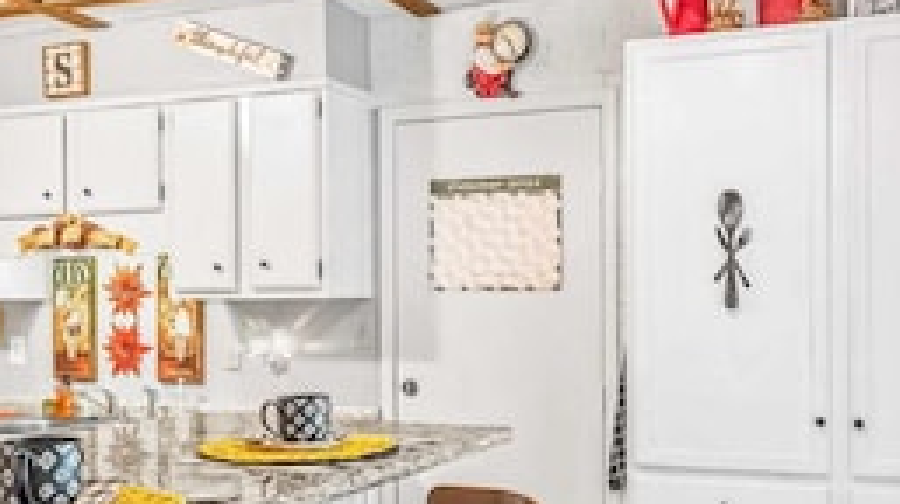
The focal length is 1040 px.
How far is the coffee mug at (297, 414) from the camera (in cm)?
204.9
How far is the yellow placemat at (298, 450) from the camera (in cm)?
199.9
